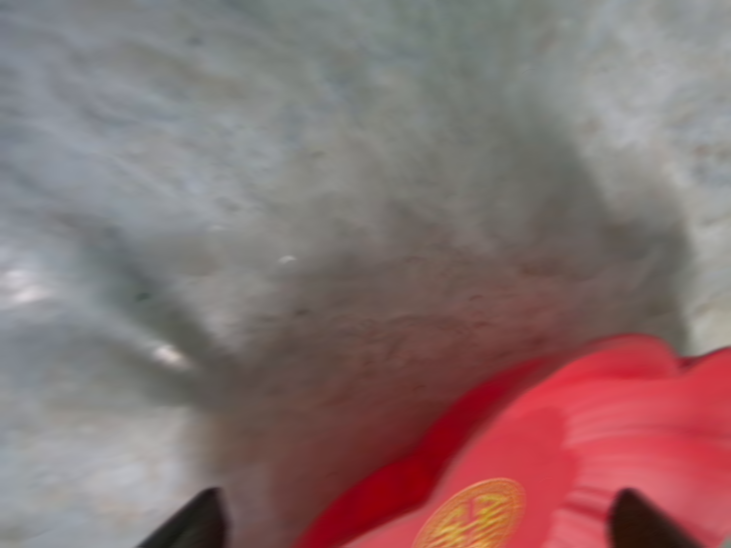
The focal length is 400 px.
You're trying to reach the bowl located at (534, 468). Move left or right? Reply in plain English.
Going by the photo, right.
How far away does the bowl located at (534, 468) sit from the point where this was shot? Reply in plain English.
Estimated at 6.5 in.
